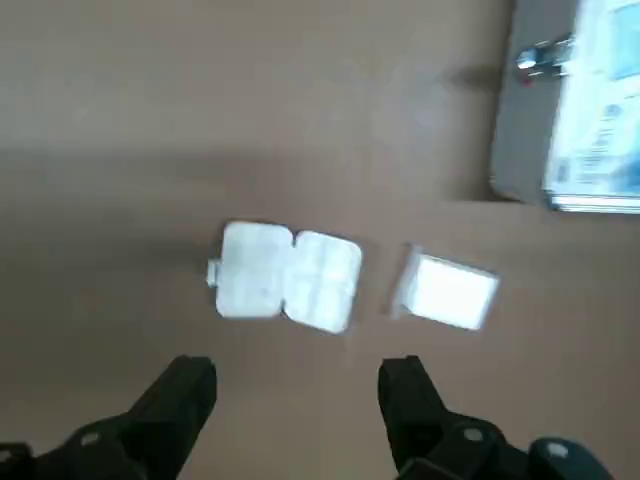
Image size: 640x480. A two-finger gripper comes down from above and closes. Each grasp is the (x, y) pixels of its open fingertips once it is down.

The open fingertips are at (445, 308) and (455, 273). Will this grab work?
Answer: No

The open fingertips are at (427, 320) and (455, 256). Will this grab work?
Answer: Yes

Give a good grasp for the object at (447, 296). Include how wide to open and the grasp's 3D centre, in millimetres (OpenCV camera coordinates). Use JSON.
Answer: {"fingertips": [[437, 324], [464, 257]], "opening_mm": 90, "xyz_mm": [154, 57, 467]}

